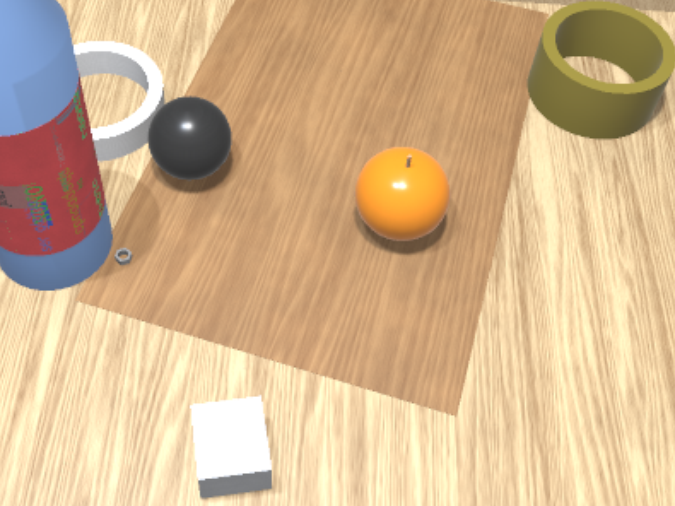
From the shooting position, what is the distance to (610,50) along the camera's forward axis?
73.8cm

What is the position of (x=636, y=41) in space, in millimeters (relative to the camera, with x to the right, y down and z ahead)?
(222, -157, 718)

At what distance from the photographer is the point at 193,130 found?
2.012 feet

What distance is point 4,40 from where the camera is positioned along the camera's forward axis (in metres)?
0.438

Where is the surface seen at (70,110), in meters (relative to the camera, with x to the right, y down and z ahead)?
(-0.141, -0.076, 0.496)

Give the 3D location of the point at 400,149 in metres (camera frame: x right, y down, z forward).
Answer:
(0.040, -0.067, 0.616)

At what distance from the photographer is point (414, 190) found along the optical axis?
59.7 centimetres

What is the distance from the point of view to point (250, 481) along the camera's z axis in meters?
0.526

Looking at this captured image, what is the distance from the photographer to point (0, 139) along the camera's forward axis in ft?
1.567

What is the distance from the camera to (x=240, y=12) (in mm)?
754

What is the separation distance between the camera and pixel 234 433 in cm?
52.8

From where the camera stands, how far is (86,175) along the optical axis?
0.542m
